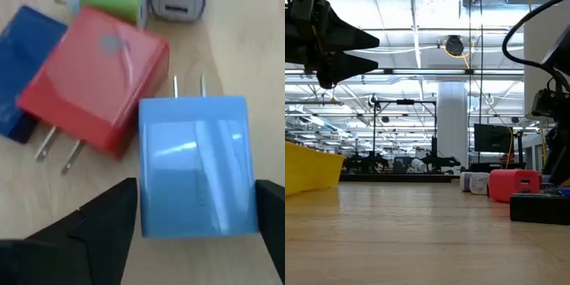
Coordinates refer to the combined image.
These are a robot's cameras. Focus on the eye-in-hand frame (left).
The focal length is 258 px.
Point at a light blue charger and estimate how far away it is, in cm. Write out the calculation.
Location: (195, 166)
Endpoints: (193, 97), (200, 236)
Size in pixels = √((200 - 193)² + (236 - 97)²) = 139 px
Real size ≈ 5.3 cm
Distance = focal length × real size / size in pixels = 258 × 5.3 / 139 = 9.8 cm
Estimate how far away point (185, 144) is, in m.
0.099
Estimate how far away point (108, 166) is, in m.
0.123
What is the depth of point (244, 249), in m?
0.115
